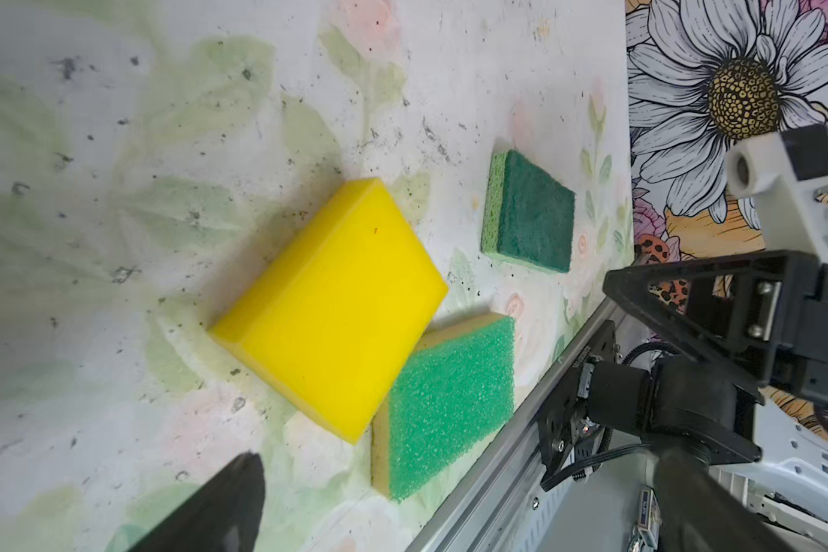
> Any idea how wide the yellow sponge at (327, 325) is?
83 millimetres
